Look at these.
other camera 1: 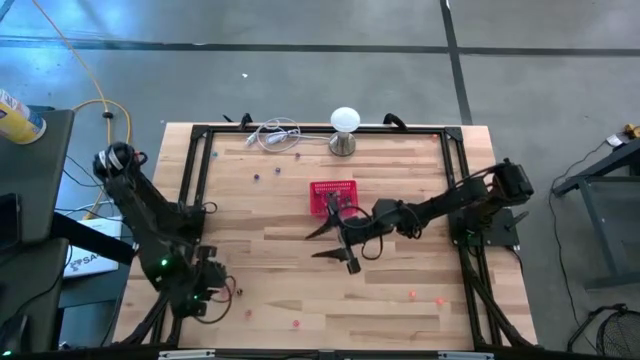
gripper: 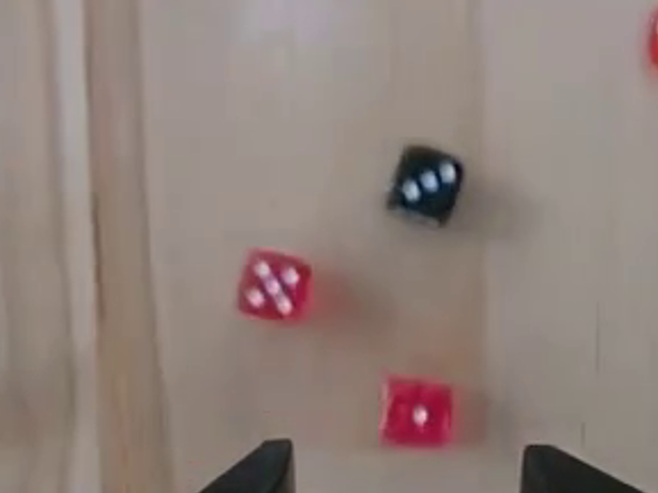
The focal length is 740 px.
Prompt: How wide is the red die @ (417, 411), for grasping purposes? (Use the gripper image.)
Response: Roughly 1.6 centimeters

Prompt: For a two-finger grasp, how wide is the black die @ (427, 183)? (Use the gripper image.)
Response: Roughly 1.5 centimeters

